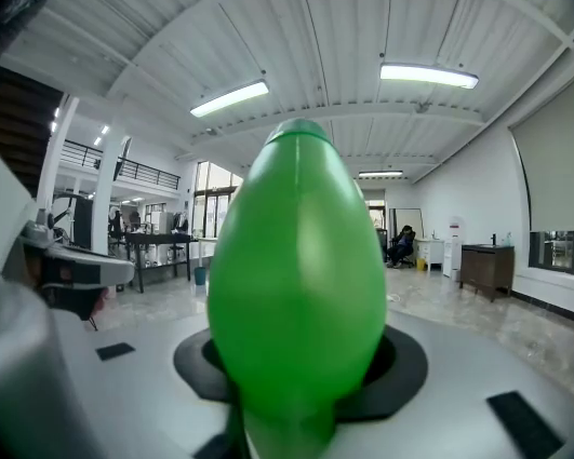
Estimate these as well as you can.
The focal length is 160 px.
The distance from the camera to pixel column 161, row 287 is 2412 mm.
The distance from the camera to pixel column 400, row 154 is 3451 mm.
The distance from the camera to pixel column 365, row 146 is 3339 mm.
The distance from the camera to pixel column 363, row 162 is 3954 mm.
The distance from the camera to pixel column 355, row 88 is 1728 mm.
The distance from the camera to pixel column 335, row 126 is 2766 mm.
